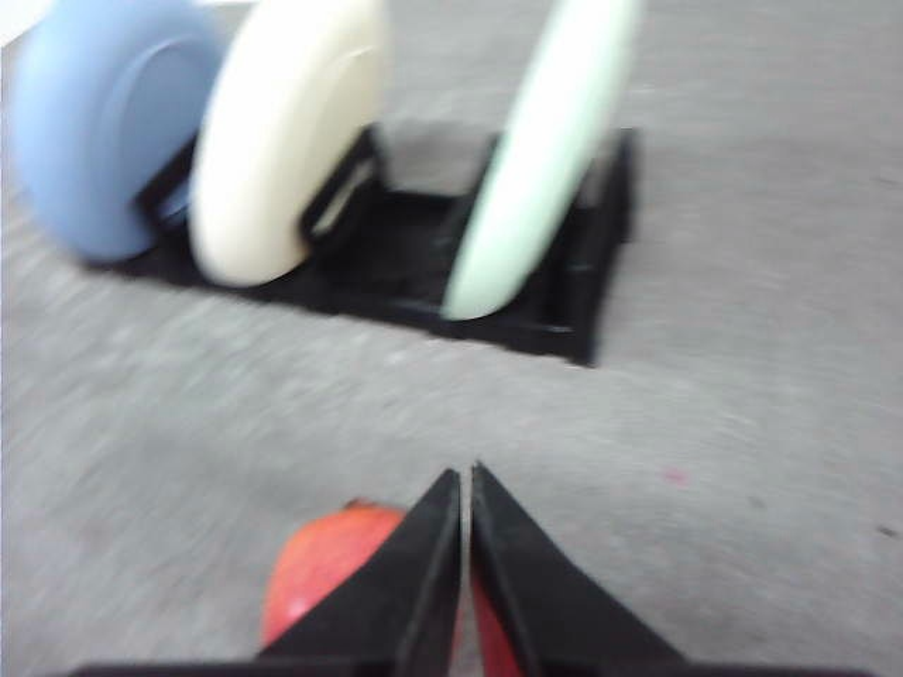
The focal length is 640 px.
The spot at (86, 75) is 156 mm above the table.
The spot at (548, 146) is 150 mm above the table.
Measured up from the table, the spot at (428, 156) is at 0 mm.
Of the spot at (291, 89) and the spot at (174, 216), the spot at (174, 216) is lower.
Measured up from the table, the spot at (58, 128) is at 140 mm.
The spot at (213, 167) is 133 mm above the table.
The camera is 295 mm above the table.
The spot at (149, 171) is 82 mm above the table.
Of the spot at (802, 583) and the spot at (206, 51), the spot at (206, 51) is higher.
